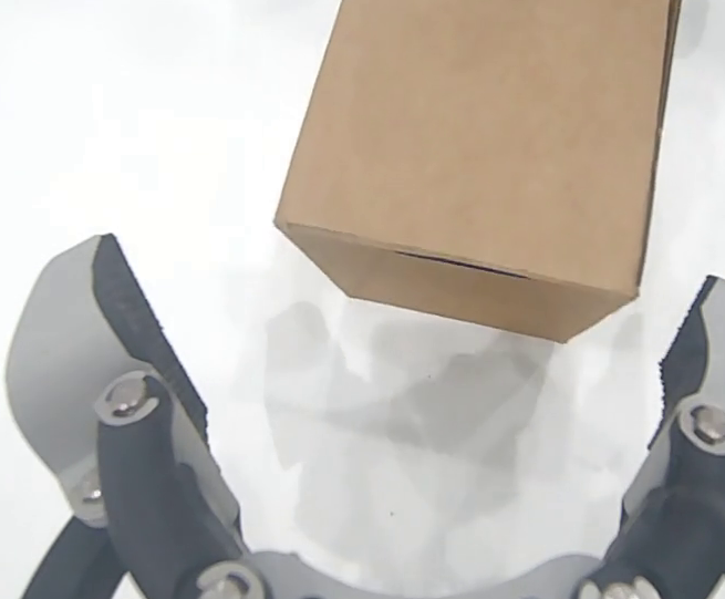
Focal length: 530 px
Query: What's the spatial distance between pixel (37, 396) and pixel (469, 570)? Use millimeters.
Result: It's about 138mm.
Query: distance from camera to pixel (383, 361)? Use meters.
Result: 0.188m.
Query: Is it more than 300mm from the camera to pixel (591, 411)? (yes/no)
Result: No.
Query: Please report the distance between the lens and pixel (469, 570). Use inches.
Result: I'd estimate 6.7in.
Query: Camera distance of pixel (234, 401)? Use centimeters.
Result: The camera is 19.5cm from pixel (234, 401).
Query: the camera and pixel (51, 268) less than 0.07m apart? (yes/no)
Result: No.
